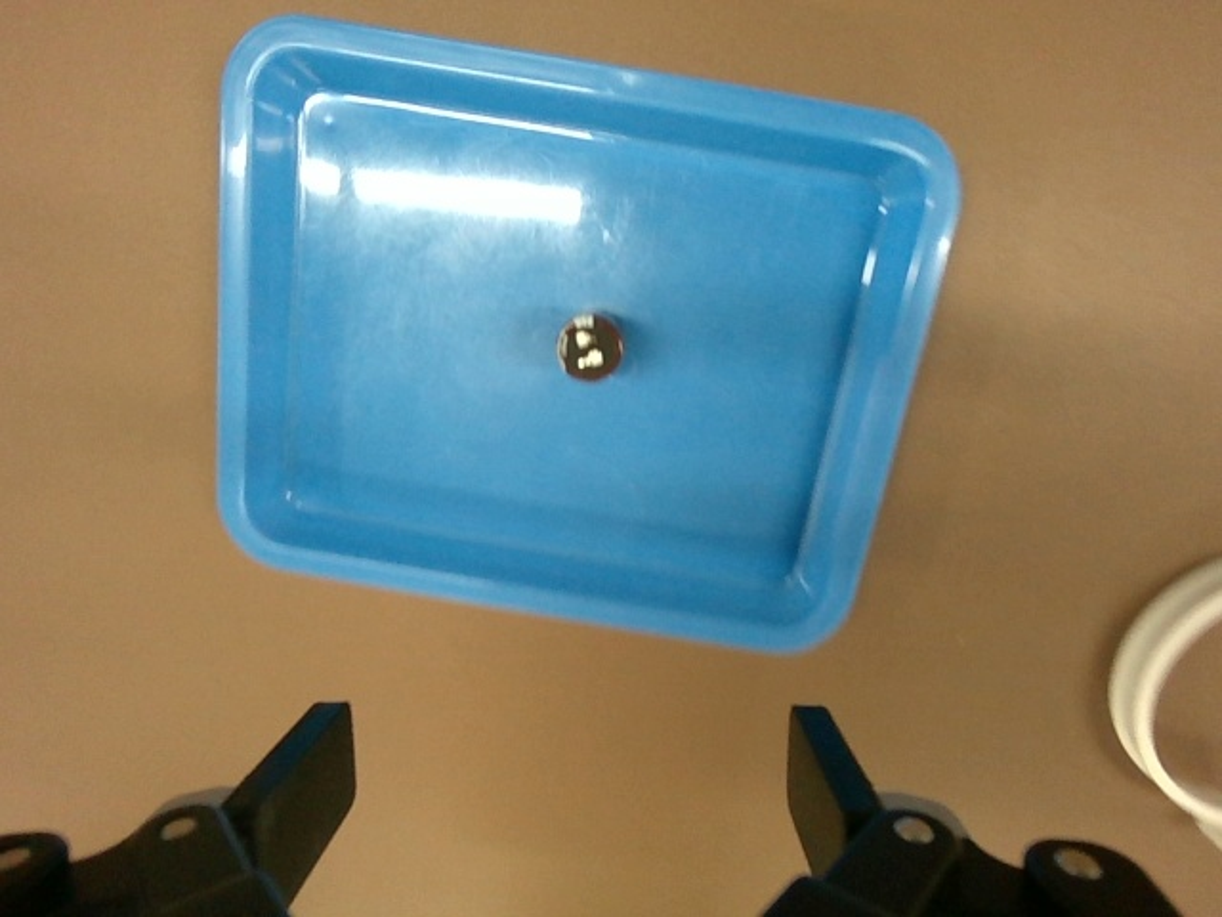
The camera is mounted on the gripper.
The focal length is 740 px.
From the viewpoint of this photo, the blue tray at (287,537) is 15.4 in away.
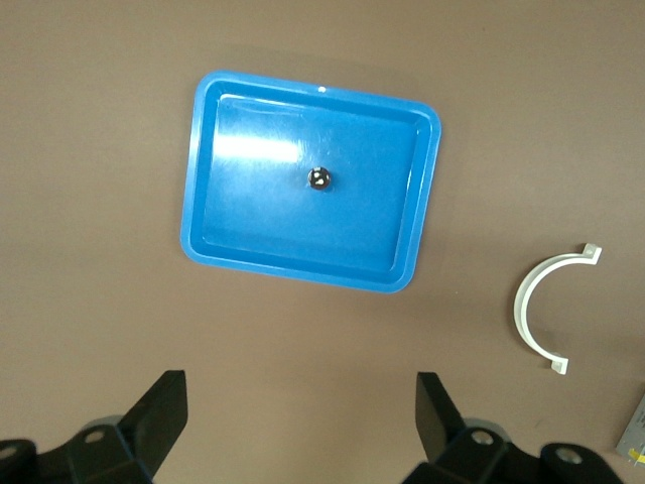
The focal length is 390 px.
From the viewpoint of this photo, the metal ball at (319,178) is 20.2 in away.
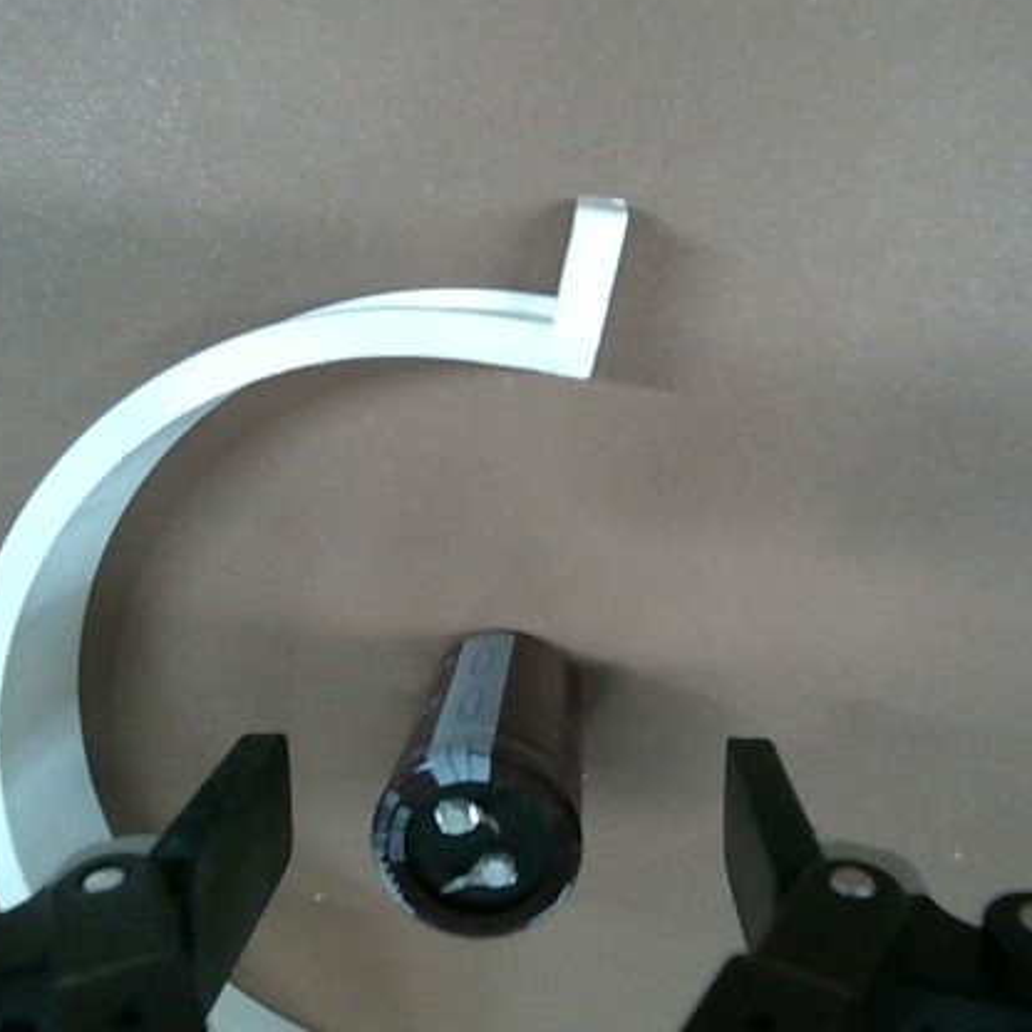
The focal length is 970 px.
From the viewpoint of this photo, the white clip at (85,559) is 6.5 in away.
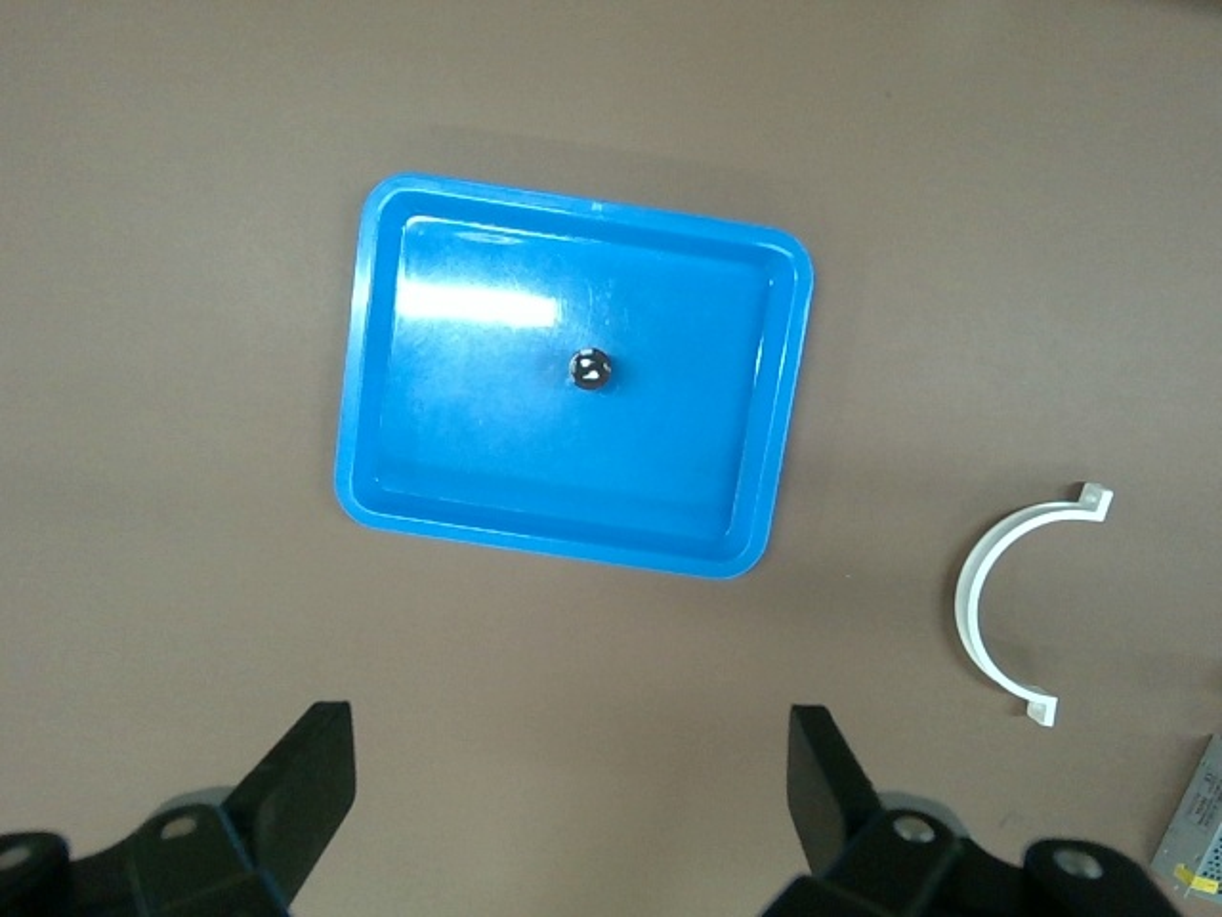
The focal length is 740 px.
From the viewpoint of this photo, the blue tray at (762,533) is 22.3 in away.
